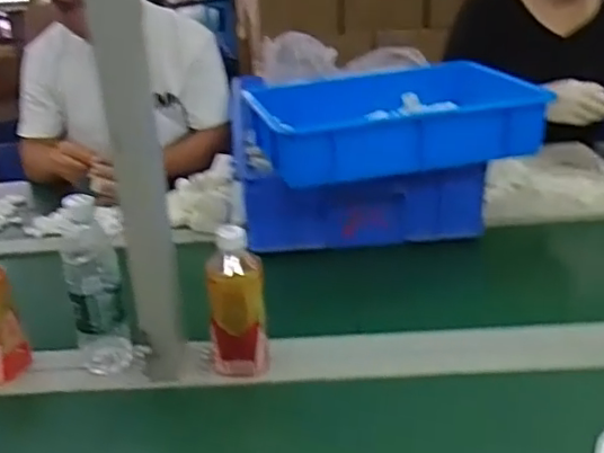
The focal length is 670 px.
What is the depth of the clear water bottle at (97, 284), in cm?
83.0
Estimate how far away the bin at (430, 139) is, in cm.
107.3
